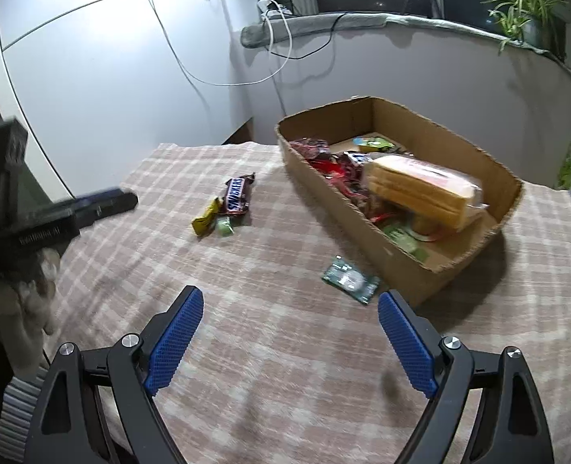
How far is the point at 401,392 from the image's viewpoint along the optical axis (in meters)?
0.131

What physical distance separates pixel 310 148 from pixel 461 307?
0.737ft

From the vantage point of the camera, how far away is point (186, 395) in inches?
6.02

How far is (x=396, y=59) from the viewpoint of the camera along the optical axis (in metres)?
0.466

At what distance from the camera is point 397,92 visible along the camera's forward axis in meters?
0.534

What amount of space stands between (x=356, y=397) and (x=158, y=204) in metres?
0.337

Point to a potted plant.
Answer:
[524,13]

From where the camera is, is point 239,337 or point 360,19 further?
point 360,19

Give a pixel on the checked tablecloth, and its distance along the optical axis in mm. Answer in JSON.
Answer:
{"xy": [287, 371], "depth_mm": 159}

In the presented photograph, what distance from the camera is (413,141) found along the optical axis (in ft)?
0.914

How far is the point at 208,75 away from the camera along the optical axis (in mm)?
551

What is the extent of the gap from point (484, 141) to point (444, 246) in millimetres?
582

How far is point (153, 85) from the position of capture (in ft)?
1.360

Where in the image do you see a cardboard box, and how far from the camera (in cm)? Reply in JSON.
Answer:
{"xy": [407, 259], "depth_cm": 13.7}

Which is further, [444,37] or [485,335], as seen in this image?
[444,37]

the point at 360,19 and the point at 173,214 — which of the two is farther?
the point at 360,19

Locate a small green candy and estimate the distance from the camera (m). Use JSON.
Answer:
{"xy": [224, 225], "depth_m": 0.257}

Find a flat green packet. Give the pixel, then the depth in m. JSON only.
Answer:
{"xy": [349, 278], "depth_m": 0.200}

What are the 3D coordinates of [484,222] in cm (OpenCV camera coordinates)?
(20.9, -0.8, 19.8)

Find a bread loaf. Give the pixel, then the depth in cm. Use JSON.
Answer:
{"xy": [420, 188], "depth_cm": 18.2}

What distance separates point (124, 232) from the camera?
11.75 inches

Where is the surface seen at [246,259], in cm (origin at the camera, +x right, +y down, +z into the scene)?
(-3.8, 2.7, 23.7)

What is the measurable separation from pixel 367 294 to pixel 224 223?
160mm
